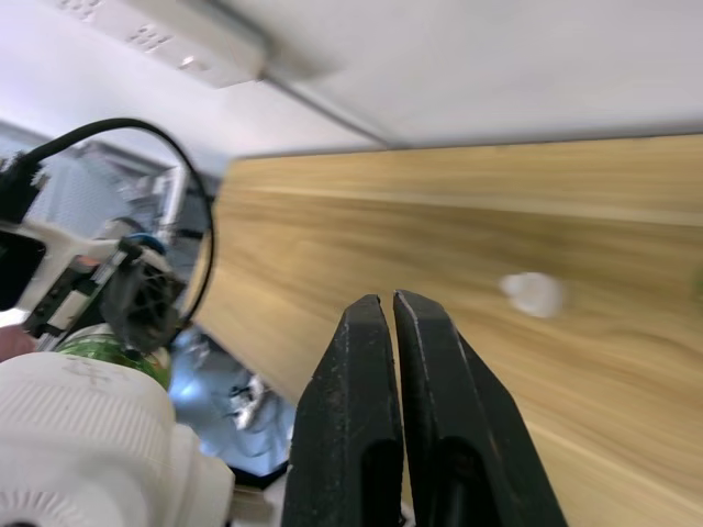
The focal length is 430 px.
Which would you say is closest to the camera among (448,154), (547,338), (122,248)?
(122,248)

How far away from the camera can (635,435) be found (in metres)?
0.245

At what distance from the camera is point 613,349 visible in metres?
0.265

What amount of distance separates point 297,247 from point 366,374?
54.0 centimetres

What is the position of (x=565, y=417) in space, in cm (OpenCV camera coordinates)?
(13.8, 10.2, 27.6)

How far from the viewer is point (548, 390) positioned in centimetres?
28.8

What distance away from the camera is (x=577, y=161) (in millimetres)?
320

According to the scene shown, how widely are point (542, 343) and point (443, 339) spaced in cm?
25.8

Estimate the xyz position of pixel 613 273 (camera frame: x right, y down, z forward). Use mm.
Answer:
(171, 9, 278)

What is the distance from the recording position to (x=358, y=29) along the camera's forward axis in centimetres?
29.0

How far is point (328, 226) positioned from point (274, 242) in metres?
0.135

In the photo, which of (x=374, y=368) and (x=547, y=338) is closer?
(x=374, y=368)

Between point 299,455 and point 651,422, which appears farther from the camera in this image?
point 651,422

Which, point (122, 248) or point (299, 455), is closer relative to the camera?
point (299, 455)

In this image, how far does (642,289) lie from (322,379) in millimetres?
267

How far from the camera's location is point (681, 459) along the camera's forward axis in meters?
0.228

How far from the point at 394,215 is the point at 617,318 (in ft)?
0.801

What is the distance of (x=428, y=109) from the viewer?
0.382 meters

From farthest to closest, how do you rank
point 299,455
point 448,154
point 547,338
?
point 448,154 → point 547,338 → point 299,455

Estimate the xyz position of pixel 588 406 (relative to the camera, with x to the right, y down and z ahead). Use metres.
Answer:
(0.149, 0.092, 0.267)

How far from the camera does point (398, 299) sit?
3.50 inches

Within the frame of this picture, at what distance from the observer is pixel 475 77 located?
30.9 centimetres

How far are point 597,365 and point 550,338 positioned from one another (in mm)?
34
